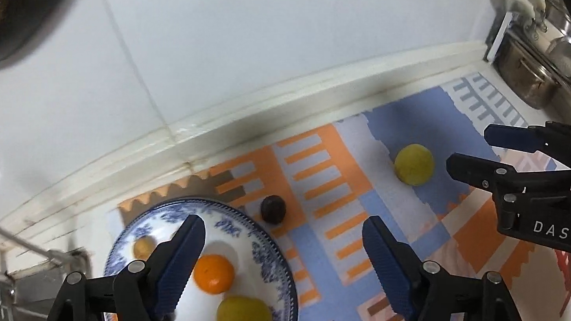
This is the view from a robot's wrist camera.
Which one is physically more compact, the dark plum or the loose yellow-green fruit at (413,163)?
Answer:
the dark plum
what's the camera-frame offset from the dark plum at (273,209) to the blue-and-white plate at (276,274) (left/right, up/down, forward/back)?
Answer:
0.3 cm right, 5.7 cm down, 2.9 cm back
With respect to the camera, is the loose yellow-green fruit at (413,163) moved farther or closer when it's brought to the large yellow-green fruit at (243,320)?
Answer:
closer
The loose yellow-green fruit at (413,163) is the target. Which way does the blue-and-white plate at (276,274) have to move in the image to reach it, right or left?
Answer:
right
